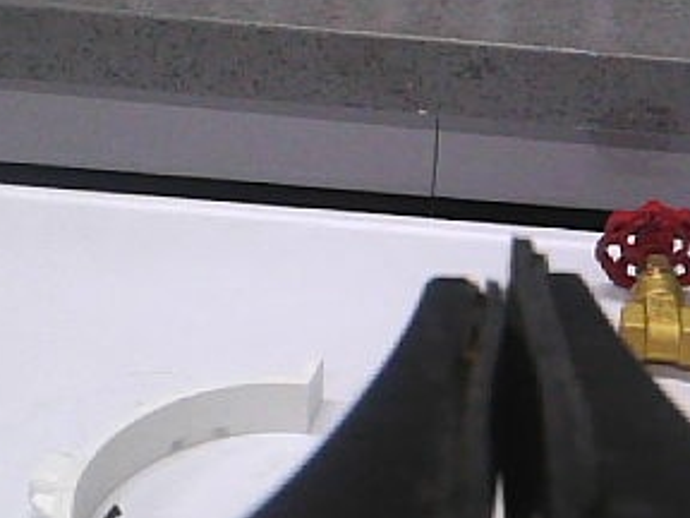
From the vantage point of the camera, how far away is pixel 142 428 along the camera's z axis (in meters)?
0.451

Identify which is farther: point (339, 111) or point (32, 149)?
point (32, 149)

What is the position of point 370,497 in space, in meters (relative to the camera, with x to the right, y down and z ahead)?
(0.002, 0.016, 0.082)

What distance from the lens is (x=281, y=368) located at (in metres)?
0.489

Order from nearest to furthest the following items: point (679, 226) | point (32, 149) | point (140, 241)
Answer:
1. point (679, 226)
2. point (140, 241)
3. point (32, 149)

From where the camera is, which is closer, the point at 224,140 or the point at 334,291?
the point at 334,291

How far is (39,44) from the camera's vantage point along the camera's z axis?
0.597 m

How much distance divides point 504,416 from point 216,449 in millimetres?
337

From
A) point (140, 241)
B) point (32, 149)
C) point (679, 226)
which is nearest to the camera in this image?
point (679, 226)

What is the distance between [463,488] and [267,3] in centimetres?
53.5

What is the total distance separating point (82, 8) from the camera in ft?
1.902

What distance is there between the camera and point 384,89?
0.578 metres

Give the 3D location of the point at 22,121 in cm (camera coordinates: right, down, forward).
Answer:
(-16.3, -7.2, 62.4)

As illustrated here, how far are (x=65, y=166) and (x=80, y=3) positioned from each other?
0.299 feet

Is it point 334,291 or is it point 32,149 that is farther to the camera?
point 32,149

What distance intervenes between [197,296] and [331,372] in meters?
0.084

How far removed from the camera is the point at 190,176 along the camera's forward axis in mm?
625

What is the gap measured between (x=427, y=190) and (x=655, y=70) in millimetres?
134

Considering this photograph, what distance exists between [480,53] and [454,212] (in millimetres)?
92

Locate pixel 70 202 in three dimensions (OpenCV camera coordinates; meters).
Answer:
(-0.136, -0.030, 0.616)

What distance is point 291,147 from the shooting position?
1.994ft

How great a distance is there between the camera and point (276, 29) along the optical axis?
1.873 feet

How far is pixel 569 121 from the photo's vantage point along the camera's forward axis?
56.9cm
